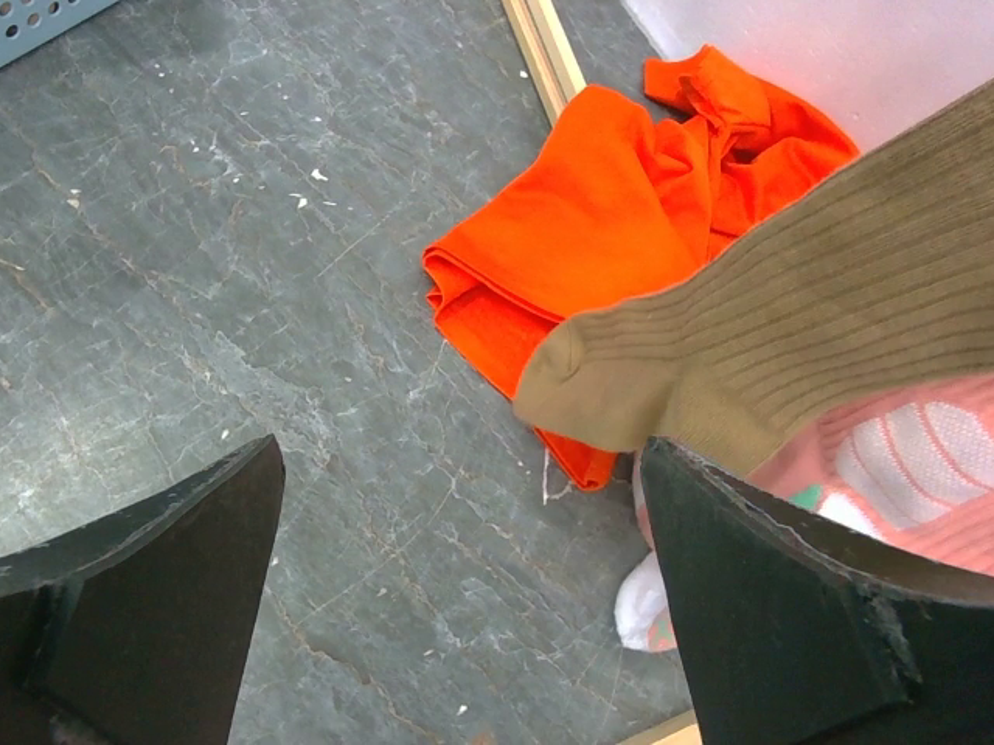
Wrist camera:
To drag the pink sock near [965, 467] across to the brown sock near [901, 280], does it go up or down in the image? up
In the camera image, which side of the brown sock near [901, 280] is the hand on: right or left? left
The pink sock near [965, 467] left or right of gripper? right
